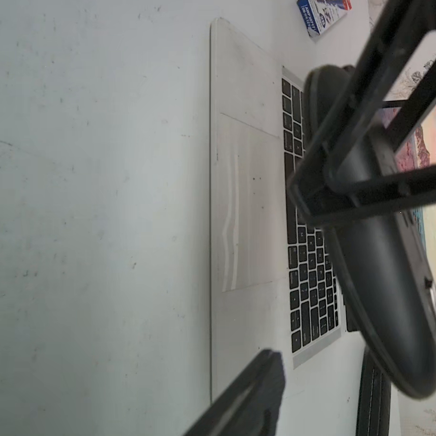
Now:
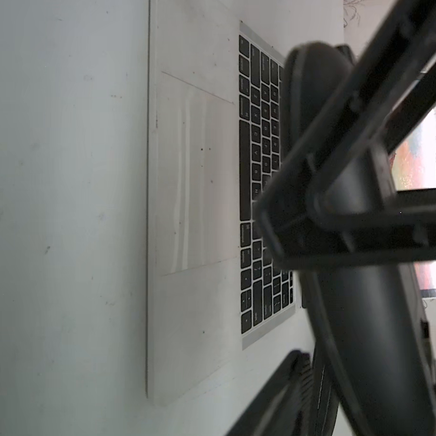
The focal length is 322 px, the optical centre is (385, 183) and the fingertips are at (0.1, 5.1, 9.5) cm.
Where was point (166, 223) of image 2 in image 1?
[225, 243]
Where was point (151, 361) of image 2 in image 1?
[215, 372]
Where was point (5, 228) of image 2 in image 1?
[104, 246]
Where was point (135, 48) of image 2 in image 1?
[199, 95]
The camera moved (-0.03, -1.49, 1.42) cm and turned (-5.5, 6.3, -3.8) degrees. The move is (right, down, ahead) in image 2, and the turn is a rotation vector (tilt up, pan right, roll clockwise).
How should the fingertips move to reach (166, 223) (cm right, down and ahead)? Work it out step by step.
Match in image 1: (225, 243)
Lens distortion: small
Without the rotation = (225, 243) rotated by (5.5, -6.3, 3.8) degrees = (178, 202)
Shift in y = 202 - 223 = -21 px
Pixels from centre = 202 - 183 = 19 px
Depth = (focal length · move down - pixels from centre · move ahead) / shift = (322 · (-1.49) - 19 · 1.42) / (-21) = (-479.78 - 26.98) / (-21) = -506.76 / (-21) = 24.1 cm
Right of the camera ≈ -16.4 cm
Down from the camera ≈ 2.8 cm
Offset = (right, down, depth) - fingertips = (-16.4, 2.8, 24.1) - (0.1, 5.1, 9.5) = (-16.5, -2.3, 14.6) cm
Between the fingers? no
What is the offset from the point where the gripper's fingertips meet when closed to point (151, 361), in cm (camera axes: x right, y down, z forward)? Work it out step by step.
Match in image 1: (215, 372)
Lens distortion: small
Without the rotation = (215, 372) rotated by (5.5, -6.3, 3.8) degrees = (165, 331)
Shift in y = 331 - 361 = -30 px
Pixels from centre = 331 - 183 = 148 px
Depth = (focal length · move down - pixels from centre · move ahead) / shift = (322 · (-1.49) - 148 · 1.42) / (-30) = (-479.78 - 210.16) / (-30) = -689.94 / (-30) = 23.0 cm
Right of the camera ≈ -16.7 cm
Down from the camera ≈ 11.9 cm
Offset = (right, down, depth) - fingertips = (-16.7, 11.9, 23.0) - (0.1, 5.1, 9.5) = (-16.8, 6.8, 13.5) cm
Between the fingers? no
